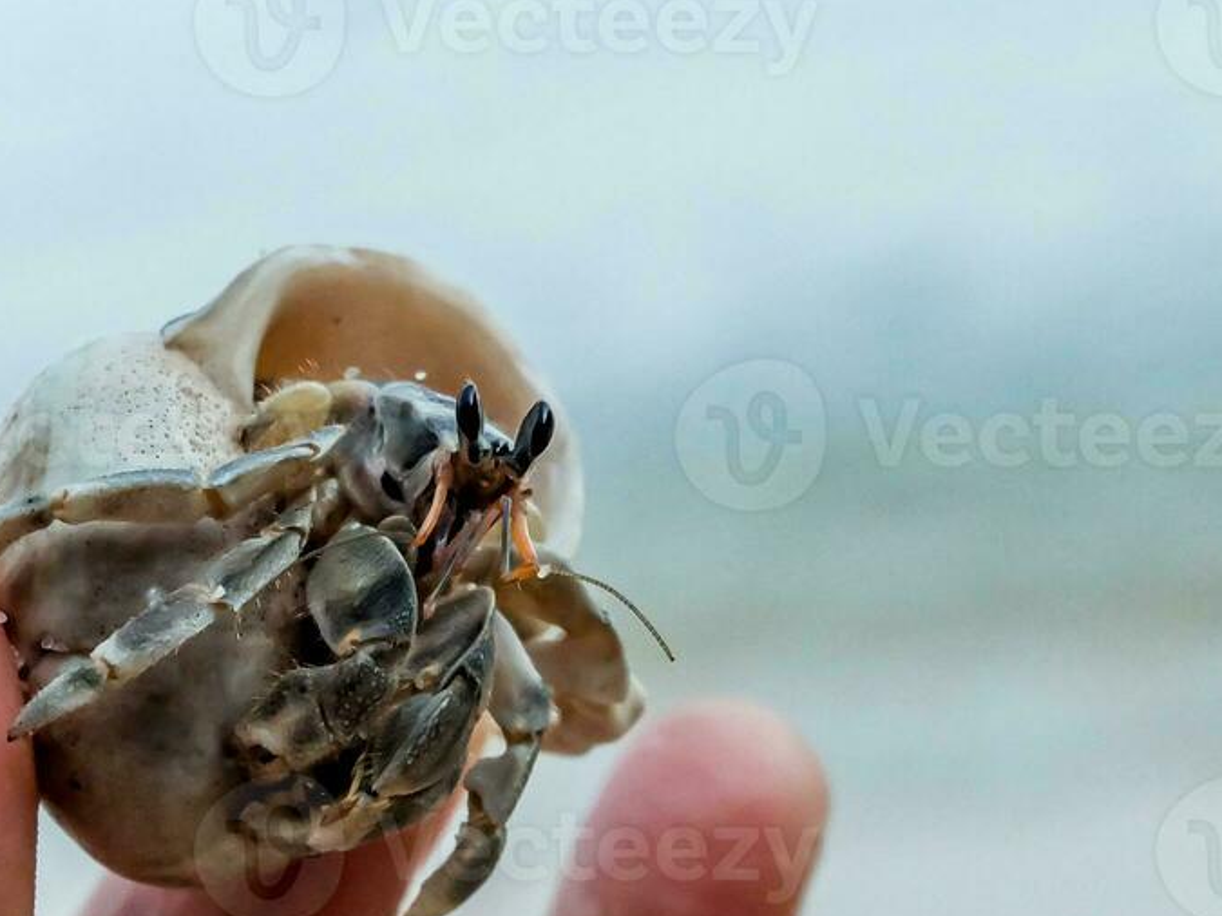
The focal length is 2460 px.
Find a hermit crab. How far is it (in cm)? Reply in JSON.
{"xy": [294, 582], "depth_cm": 13.6}
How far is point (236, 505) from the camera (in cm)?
13.3
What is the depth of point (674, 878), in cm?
17.0
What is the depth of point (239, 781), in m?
0.135
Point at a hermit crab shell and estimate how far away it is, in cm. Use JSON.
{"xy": [198, 428], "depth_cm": 14.1}
